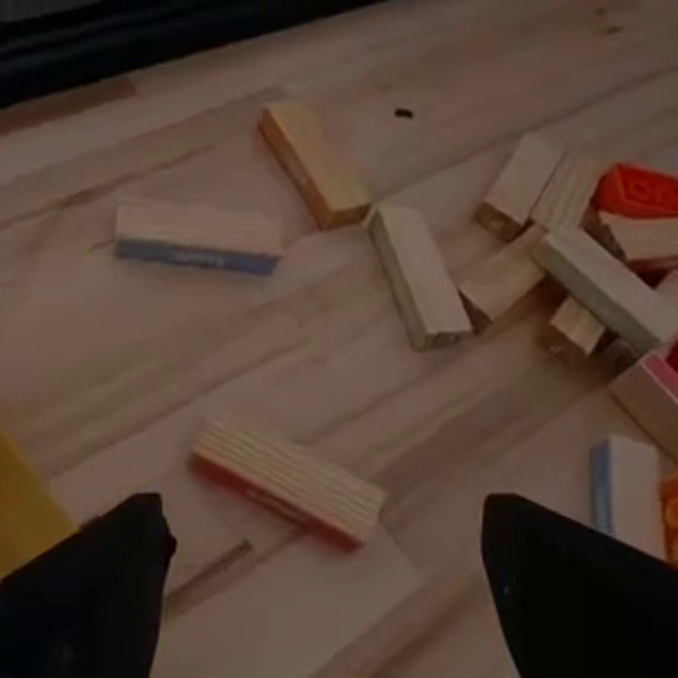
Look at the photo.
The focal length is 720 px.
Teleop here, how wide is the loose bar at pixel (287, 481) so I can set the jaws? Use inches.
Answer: 1.1 inches
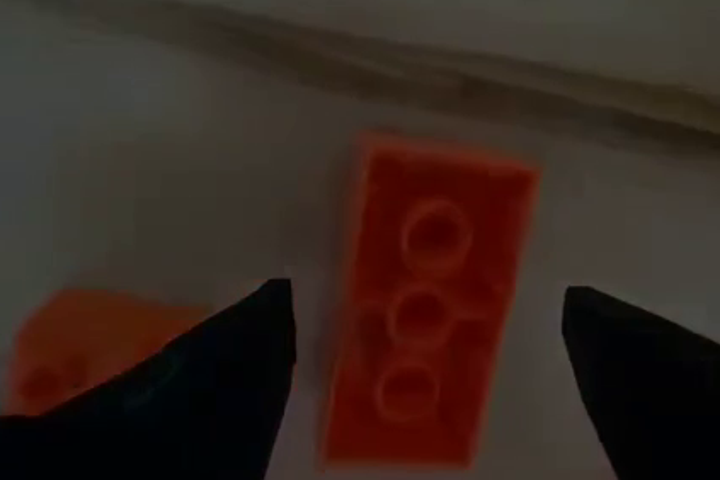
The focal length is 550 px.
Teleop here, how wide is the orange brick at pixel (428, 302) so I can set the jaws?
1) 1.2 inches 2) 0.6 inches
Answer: 1)
